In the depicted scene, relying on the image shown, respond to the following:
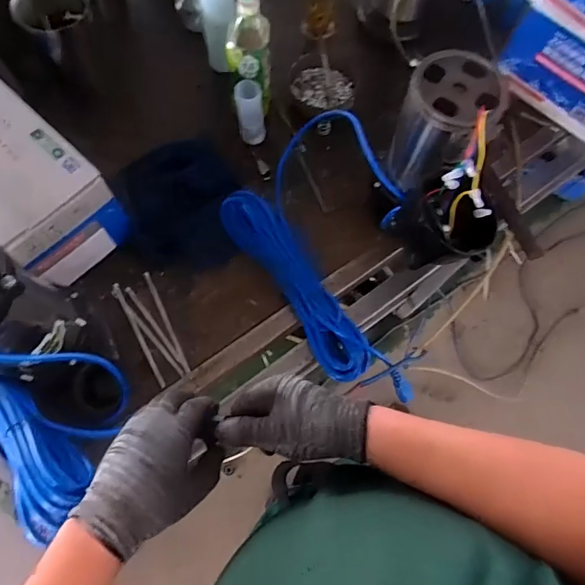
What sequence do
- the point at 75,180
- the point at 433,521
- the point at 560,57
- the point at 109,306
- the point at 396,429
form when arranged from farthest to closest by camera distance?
the point at 560,57
the point at 109,306
the point at 75,180
the point at 396,429
the point at 433,521

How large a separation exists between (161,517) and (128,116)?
0.77 m

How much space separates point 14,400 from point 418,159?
62.0 cm

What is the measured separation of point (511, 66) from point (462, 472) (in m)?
0.86

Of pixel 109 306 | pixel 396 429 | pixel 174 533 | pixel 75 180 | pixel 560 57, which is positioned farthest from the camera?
pixel 174 533

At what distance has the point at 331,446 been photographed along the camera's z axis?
401mm

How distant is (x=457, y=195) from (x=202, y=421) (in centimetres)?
42.3

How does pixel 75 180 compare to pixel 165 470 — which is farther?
pixel 75 180

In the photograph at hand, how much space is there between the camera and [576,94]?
836 mm

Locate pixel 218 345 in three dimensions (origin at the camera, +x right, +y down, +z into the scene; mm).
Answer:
(-122, 86, 718)

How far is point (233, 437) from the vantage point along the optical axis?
420 millimetres

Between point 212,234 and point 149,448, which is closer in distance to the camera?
point 149,448

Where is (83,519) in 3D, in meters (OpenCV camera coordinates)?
(-0.185, 0.200, 0.387)

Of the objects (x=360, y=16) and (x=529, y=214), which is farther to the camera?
(x=529, y=214)

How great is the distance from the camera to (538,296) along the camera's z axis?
1851 millimetres

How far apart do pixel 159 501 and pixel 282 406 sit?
0.459ft

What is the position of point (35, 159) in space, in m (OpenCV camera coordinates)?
(-0.357, -0.184, 0.609)

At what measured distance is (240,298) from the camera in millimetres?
741

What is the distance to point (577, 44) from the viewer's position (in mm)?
765

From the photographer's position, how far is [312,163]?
0.83 m

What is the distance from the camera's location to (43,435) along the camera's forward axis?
0.50 m

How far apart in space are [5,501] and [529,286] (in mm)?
2012

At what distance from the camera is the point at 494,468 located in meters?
0.35
